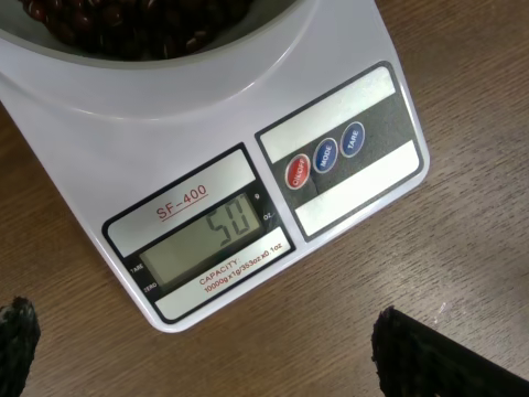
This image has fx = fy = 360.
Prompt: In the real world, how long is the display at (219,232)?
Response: The real-world length of the display at (219,232) comes to approximately 5.1 centimeters.

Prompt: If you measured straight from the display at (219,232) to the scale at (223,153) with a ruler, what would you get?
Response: The scale at (223,153) lies at a distance from the display at (219,232) of about 3.4 centimeters.

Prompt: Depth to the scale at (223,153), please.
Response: In this image, the depth of the scale at (223,153) is roughly 14.8 centimeters.

